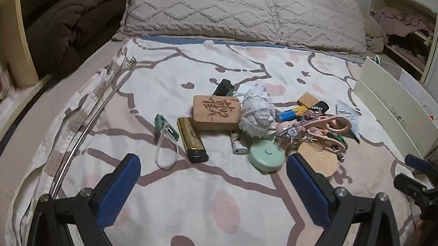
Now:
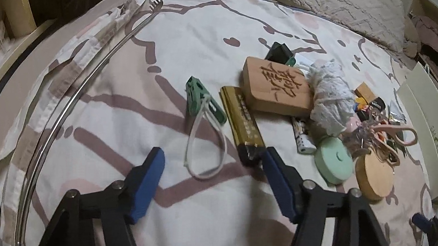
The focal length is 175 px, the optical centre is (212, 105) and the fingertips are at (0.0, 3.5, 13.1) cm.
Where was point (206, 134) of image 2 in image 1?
[167, 145]
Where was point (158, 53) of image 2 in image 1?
[135, 101]
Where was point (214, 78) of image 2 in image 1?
[173, 113]
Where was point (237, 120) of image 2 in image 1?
[187, 136]
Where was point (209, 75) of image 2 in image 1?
[170, 112]
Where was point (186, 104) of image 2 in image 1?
[155, 129]
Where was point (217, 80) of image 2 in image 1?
[175, 115]
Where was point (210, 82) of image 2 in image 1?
[171, 116]
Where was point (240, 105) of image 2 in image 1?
[189, 128]
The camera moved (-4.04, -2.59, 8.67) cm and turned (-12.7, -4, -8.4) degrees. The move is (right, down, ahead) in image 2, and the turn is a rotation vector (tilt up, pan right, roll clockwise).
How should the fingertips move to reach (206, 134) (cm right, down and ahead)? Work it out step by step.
Match in image 1: (167, 145)
Lens distortion: small
With the camera's turn undone = (167, 145) rotated by (12.7, 4, 8.4) degrees = (178, 100)
Parallax in y = 100 − 134 = -34 px
Pixels from centre = 100 − 105 = -5 px
Depth = (focal length × move down − pixels from centre × move ahead) / parallax = (175 × (-2.59) − (-5) × 8.67) / (-34) = (-453.25 − (-43.35)) / (-34) = -409.9 / (-34) = 12.1 cm
Right of the camera = (x − centre x) × depth / focal length = (206 − 212) × 12.1 / 175 = -0.4 cm
Down from the camera = (y − centre y) × depth / focal length = (134 − 105) × 12.1 / 175 = 2.0 cm
From the fingertips = (right, down, depth) − fingertips = (-0.4, 2.0, 12.1) − (0.0, 3.5, 13.1) = (-0.4, -1.5, -1.0) cm
If I closed now, would that point be between the fingertips? maybe
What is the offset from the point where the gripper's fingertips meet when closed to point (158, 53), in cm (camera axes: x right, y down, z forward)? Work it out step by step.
Match in image 1: (135, 101)
Lens distortion: small
With the camera's turn undone = (135, 101) rotated by (12.7, 4, 8.4) degrees = (151, 52)
Parallax in x = 151 − 158 = -7 px, too small to triangulate
Depth ≈ 18.1 cm
Right of the camera ≈ -6.0 cm
Down from the camera ≈ -5.7 cm
From the fingertips = (right, down, depth) − fingertips = (-6.0, -5.7, 18.1) − (0.0, 3.5, 13.1) = (-6.0, -9.2, 5.0) cm
If I closed now, would that point be between the fingertips? no
